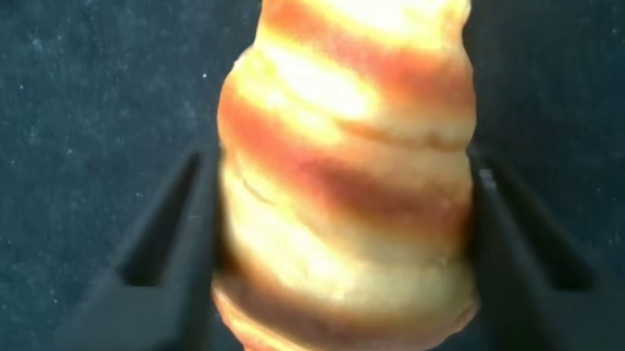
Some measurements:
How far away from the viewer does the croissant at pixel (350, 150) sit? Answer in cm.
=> 8.5 cm
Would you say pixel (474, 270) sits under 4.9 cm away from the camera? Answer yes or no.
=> no
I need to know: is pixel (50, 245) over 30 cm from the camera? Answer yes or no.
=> no
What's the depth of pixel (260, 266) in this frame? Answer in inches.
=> 3.6 in
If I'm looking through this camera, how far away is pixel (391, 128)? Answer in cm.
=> 8.5 cm
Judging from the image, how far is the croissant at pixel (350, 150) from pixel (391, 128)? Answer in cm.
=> 0.9 cm
